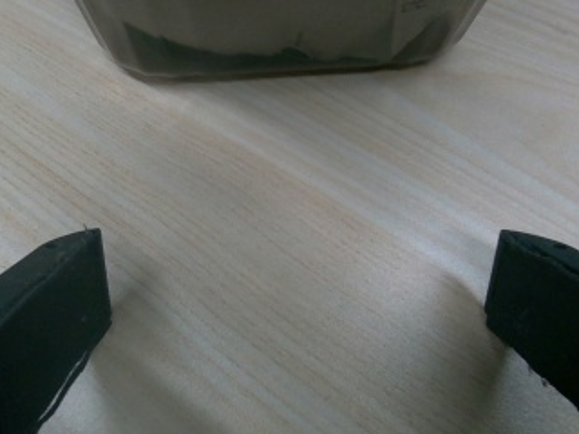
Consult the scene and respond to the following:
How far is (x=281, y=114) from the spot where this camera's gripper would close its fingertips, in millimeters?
41

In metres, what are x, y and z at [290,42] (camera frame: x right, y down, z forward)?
(0.000, -0.052, 0.117)

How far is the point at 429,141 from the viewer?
12.3cm

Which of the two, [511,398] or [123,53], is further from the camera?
[123,53]

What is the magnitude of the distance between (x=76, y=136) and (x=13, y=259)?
4.1cm

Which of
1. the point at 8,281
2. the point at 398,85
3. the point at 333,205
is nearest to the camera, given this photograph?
the point at 8,281

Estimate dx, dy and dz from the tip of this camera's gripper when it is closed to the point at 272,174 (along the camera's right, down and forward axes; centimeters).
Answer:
(-0.6, -1.9, 0.2)

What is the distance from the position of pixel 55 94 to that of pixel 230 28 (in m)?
0.06

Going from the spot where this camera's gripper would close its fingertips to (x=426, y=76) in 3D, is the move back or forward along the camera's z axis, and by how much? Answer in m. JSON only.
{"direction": "forward", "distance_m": 0.023}

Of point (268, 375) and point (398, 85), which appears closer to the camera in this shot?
point (268, 375)

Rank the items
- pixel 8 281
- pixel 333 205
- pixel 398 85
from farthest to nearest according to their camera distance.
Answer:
1. pixel 398 85
2. pixel 333 205
3. pixel 8 281

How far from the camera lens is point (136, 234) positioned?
103 millimetres

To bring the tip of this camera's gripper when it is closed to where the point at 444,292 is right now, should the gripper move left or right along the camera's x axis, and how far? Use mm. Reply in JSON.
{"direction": "right", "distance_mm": 38}

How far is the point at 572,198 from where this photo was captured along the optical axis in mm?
117

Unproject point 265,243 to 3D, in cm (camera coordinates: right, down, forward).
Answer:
(-0.7, 0.7, 10.5)

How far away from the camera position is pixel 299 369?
0.299ft

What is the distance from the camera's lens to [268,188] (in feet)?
0.37

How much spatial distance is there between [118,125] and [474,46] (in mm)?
126

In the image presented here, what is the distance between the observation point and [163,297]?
9.6cm

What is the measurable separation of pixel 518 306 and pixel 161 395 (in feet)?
0.26

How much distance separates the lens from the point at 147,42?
0.359 feet

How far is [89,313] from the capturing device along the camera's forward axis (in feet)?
0.23

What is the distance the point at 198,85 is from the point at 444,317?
0.10m

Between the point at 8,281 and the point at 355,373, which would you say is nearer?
the point at 8,281

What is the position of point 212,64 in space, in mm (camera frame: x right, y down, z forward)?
(-24, -47, 120)

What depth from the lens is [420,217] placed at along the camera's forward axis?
4.38 inches

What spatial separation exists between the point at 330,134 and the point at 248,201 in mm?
34
